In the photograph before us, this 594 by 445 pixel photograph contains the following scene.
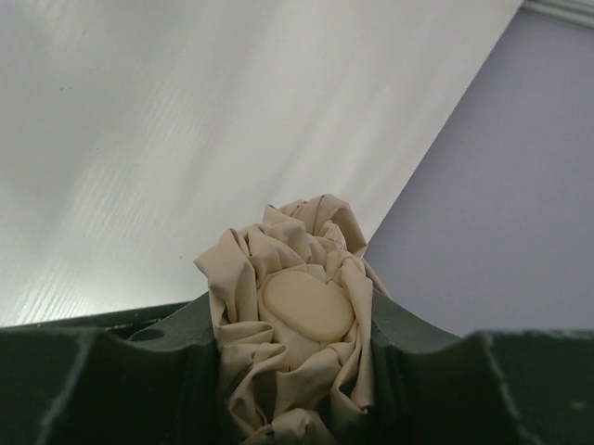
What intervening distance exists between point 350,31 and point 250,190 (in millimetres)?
161

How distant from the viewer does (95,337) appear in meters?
0.04

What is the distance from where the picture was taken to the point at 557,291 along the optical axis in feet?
2.23

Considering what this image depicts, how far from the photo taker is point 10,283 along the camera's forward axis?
195mm

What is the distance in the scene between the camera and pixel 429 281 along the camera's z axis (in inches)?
30.77

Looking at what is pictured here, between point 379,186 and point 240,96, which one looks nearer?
point 240,96

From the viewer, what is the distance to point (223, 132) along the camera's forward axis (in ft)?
0.85

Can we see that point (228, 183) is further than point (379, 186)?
No

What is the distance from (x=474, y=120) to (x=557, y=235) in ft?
0.92

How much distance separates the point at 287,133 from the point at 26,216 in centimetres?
20.1

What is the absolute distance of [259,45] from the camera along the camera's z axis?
9.46 inches

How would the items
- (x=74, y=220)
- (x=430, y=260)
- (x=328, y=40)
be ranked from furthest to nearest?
1. (x=430, y=260)
2. (x=328, y=40)
3. (x=74, y=220)

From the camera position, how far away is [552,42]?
0.71 meters

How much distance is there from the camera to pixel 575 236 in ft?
2.21

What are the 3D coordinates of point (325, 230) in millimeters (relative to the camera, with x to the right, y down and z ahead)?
(8, 3, 109)

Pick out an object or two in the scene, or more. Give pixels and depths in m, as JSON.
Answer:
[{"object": "crumpled tan-beige fabric", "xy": [262, 363], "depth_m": 0.078}]

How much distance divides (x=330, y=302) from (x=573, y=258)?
2.548 ft

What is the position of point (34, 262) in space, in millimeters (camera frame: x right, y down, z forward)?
(-148, 23, 200)
